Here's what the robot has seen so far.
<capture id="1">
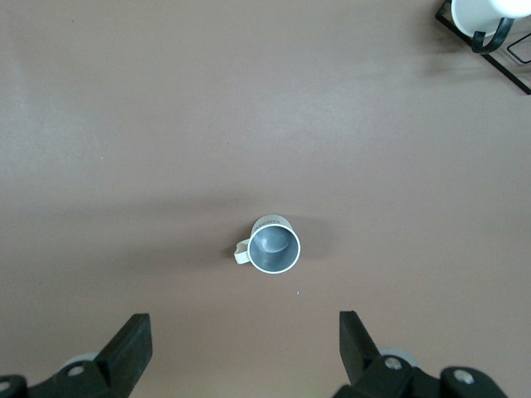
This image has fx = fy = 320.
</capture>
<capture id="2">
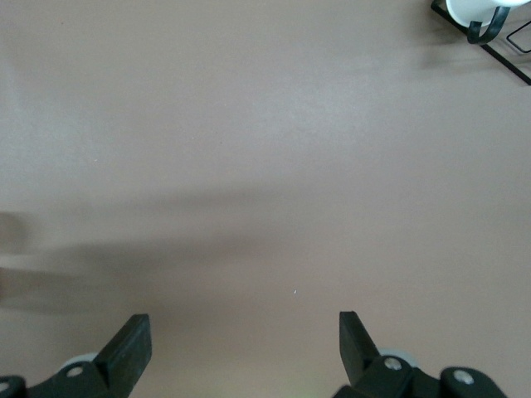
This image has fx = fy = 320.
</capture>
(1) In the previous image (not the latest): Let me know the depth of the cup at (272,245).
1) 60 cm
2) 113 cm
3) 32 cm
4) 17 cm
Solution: 1)
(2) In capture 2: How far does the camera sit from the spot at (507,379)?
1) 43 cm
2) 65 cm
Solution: 2)
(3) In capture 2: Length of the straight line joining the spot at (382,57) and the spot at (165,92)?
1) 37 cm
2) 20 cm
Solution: 1)
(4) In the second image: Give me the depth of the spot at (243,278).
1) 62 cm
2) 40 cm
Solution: 1)
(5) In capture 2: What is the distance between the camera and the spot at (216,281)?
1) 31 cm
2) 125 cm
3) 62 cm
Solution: 3)
